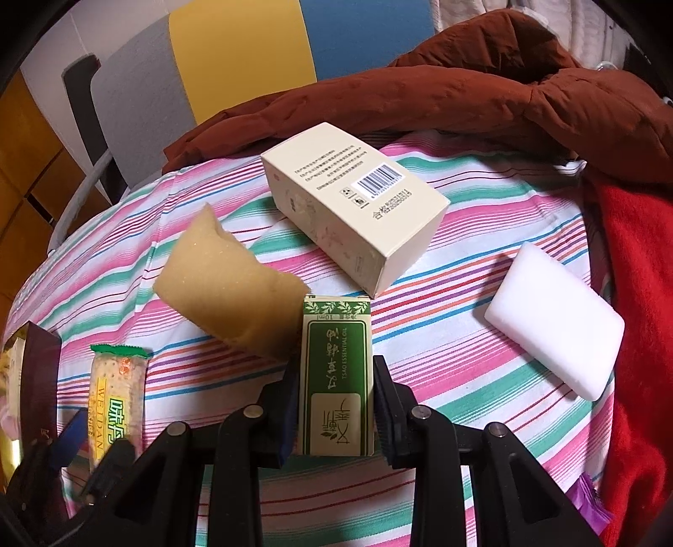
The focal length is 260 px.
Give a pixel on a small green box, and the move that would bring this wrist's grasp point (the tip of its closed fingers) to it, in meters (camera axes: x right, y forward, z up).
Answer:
[336,378], offset (-0.001, -0.029, 0.003)

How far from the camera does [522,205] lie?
168mm

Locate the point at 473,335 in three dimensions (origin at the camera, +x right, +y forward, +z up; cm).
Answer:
(7.7, 12.9, -2.3)

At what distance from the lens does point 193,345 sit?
142 millimetres

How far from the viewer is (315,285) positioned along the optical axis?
15.5 cm

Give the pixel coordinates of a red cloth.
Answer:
[639,316]

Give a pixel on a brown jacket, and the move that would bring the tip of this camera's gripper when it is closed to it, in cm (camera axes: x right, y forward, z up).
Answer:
[462, 100], offset (9.3, 0.4, 18.0)

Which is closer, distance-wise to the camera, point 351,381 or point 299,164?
point 351,381

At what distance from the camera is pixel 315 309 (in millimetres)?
113

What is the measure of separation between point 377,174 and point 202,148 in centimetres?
23.6

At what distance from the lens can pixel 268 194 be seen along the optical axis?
186 mm

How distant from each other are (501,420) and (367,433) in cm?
7.8

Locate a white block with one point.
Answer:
(555,332)

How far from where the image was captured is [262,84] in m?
0.521

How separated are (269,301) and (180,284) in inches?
1.80

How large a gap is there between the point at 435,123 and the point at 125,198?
0.381 metres

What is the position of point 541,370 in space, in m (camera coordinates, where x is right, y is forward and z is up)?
(0.124, 0.113, -0.045)

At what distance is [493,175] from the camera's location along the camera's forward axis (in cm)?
18.4

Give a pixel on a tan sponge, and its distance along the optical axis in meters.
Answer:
(236,286), 0.103 meters

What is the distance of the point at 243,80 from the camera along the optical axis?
50.0 cm

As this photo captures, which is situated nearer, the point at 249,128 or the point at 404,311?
the point at 404,311

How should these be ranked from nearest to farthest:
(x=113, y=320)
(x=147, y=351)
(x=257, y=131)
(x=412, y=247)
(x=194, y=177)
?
1. (x=412, y=247)
2. (x=147, y=351)
3. (x=113, y=320)
4. (x=257, y=131)
5. (x=194, y=177)

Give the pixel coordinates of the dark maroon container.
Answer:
[38, 378]
